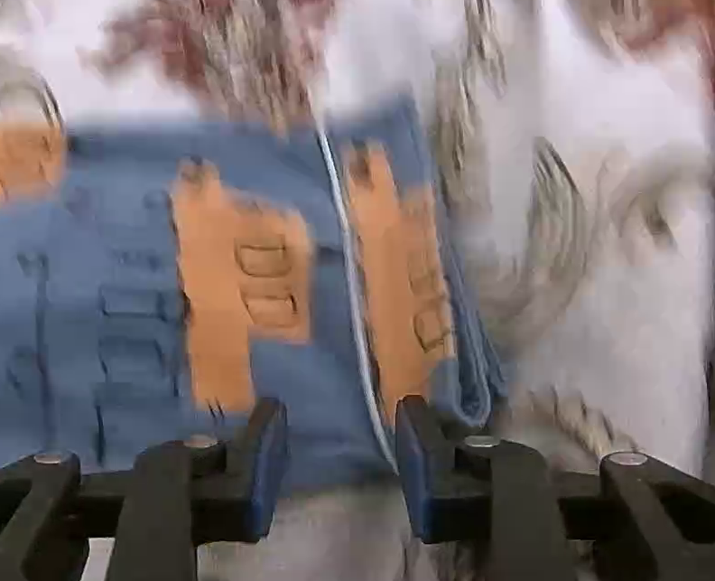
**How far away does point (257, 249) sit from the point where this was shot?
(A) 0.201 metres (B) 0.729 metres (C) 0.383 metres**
A

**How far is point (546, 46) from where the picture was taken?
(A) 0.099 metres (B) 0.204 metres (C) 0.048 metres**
B

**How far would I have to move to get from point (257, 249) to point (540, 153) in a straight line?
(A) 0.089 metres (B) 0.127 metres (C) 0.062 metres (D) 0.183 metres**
A

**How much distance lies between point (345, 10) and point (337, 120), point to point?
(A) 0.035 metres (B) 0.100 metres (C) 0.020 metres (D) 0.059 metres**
D

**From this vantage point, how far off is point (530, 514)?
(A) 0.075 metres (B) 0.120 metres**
A

